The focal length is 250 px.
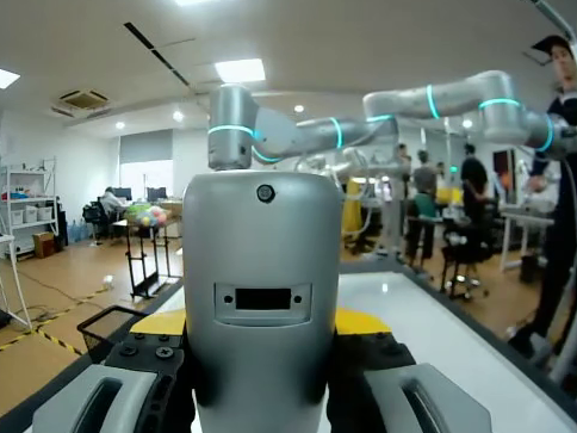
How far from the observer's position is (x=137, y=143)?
4.700 metres

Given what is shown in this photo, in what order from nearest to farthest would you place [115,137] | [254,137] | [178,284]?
1. [254,137]
2. [178,284]
3. [115,137]

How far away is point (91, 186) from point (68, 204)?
2.361ft

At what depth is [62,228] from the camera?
10.964 feet

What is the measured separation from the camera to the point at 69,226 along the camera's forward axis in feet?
11.720

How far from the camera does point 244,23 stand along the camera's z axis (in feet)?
6.208

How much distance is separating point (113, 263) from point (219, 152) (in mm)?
3481

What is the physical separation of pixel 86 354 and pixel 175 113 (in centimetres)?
470.3

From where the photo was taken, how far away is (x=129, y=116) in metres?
3.701

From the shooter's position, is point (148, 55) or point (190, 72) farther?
point (190, 72)

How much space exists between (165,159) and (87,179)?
71.93 inches

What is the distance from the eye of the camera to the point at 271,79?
10.774ft

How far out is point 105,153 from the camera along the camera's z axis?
446.8cm

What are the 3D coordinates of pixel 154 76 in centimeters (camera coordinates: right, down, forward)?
(-179.7, -189.9, 270.3)

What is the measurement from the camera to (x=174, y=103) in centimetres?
361.3

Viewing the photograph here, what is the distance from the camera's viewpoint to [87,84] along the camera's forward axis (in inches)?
90.67

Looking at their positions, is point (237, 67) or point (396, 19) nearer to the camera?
point (396, 19)

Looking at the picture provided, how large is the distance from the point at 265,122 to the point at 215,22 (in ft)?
7.096

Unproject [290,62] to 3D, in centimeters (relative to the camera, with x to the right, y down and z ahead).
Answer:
(6.2, -196.1, 280.9)

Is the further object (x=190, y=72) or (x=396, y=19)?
(x=190, y=72)

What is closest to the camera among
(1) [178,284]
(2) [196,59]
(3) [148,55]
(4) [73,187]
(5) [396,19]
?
(1) [178,284]

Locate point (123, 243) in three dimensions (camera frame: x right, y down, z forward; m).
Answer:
(-3.097, 0.567, 4.031)

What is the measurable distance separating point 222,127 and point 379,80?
3.645 m
